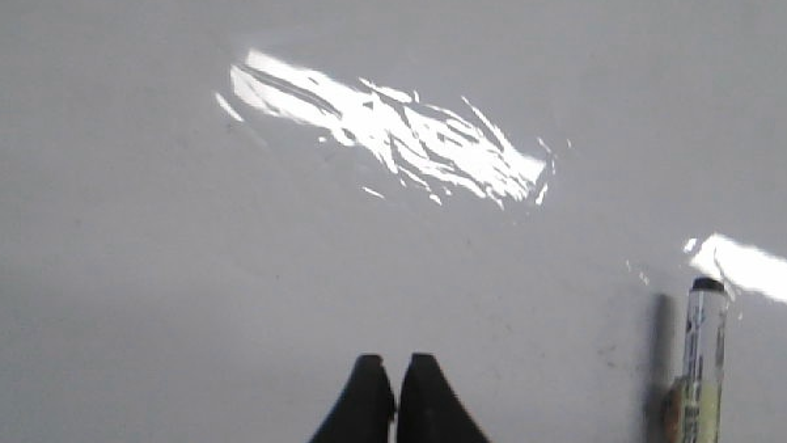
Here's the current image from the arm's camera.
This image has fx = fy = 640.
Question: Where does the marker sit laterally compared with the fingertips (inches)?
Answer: About 5.3 inches right.

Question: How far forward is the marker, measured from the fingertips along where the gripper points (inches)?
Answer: About 5.8 inches along the axis.

